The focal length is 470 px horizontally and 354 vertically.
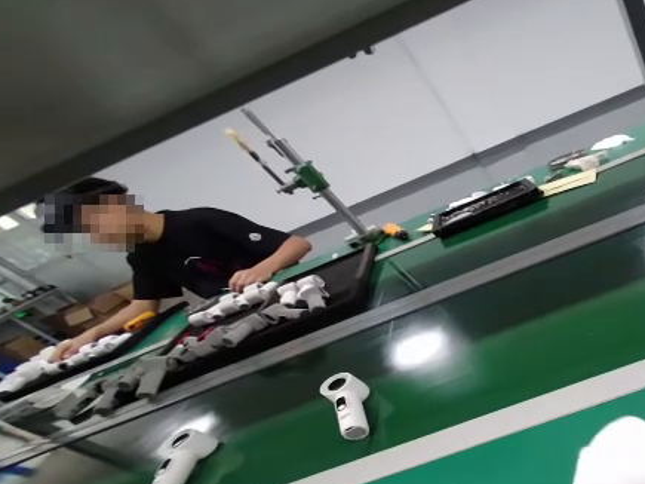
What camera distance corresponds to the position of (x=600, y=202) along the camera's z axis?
95.8 cm

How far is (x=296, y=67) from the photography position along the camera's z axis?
105.6 centimetres

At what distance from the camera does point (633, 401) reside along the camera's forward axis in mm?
300

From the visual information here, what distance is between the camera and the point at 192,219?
195.6 centimetres

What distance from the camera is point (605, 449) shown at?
160 mm

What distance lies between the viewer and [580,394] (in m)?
0.339

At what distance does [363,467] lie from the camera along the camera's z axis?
41.0 centimetres

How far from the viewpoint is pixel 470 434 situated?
37.4cm

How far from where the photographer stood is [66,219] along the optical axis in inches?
76.54
